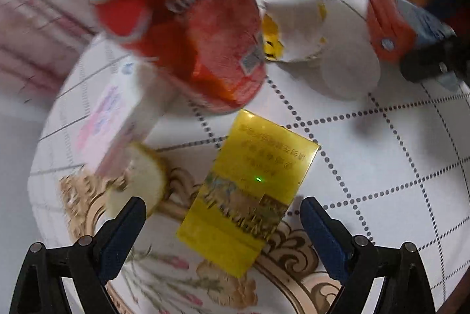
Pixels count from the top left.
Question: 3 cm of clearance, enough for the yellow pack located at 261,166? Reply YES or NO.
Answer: NO

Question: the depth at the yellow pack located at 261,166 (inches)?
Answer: 4.5 in

